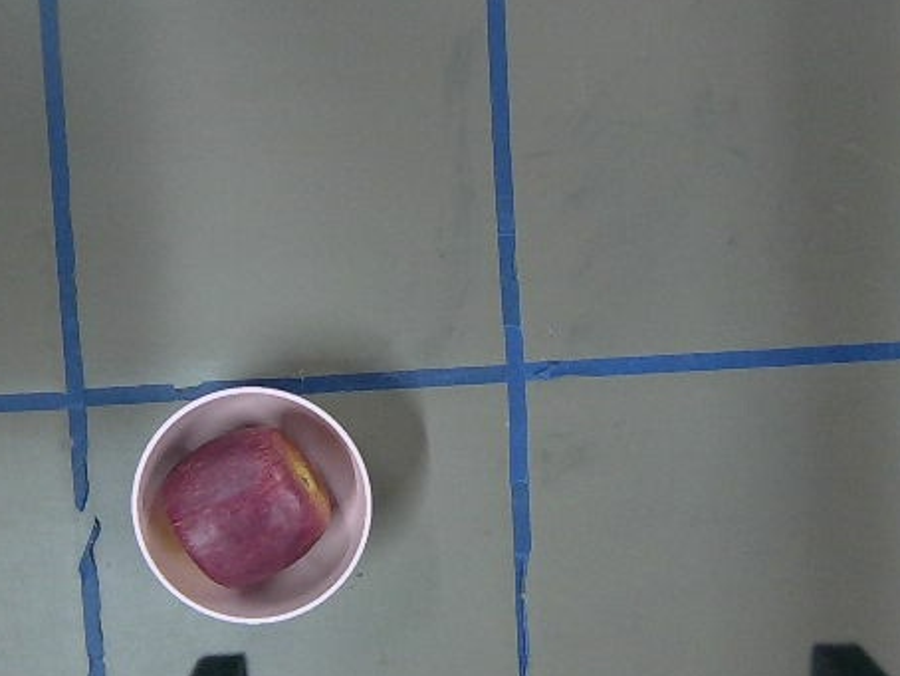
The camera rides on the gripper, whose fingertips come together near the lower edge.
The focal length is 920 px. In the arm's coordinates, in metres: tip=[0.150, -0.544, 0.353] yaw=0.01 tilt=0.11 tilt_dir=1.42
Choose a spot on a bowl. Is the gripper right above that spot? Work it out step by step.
Bowl: at (314, 579)
Spot straight below the gripper: (474, 445)
Error right in the picture: about -0.087 m
Error up in the picture: about -0.064 m
Picture right, in the arm's axes = (cos(yaw), sin(yaw)) = (cos(0.01), sin(0.01)) = (1.000, 0.010)
Picture up, in the arm's axes = (-sin(yaw), cos(yaw)) = (-0.010, 1.000)
Move = error right * picture right + error up * picture up = -0.087 * (1.000, 0.010) + (-0.064) * (-0.010, 1.000) = (-0.086, -0.065) m
Goal = tip + move = (0.150, -0.544) + (-0.086, -0.065) = (0.064, -0.609) m
Length of the move = sqrt((-0.086)^2 + (-0.065)^2) = 0.108 m
Lined up (within 0.02 m)? 0.108 >= 0.02, so no
